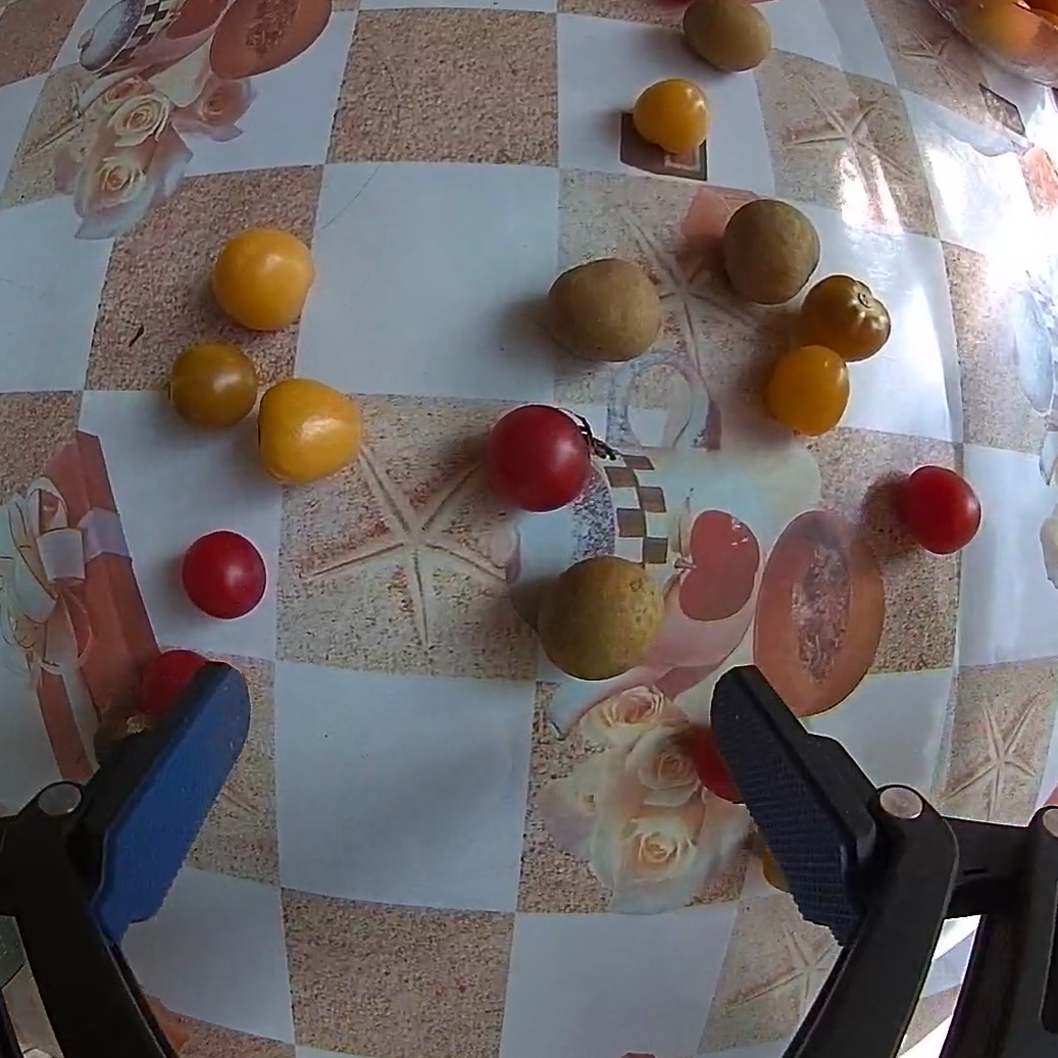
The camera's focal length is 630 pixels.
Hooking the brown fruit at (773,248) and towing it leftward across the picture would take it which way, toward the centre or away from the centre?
toward the centre
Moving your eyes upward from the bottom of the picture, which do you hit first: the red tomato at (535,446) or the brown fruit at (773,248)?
the red tomato
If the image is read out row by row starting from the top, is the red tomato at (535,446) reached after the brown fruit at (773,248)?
yes
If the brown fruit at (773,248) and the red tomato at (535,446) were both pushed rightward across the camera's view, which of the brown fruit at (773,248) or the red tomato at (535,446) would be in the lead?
the brown fruit
